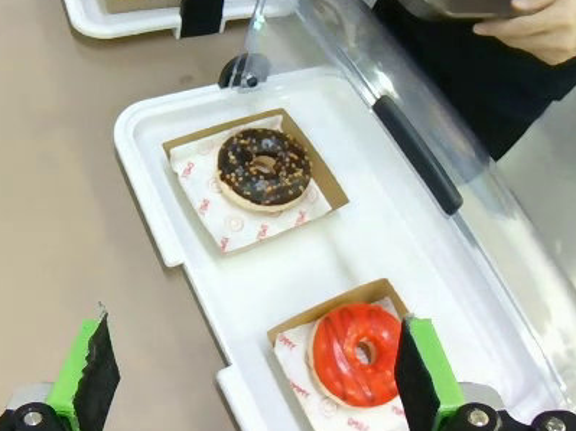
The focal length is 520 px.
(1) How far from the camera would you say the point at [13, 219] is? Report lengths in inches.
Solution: The point at [13, 219] sits about 17.2 inches away.
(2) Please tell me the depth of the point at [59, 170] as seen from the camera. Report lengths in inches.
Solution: The camera is 18.7 inches from the point at [59, 170].
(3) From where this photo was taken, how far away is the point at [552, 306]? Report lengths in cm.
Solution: Somewhere near 52.7 centimetres.
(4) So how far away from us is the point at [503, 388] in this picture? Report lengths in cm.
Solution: About 48.3 centimetres from the camera.
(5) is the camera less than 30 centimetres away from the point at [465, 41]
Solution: No.
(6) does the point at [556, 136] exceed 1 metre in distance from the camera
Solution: Yes.
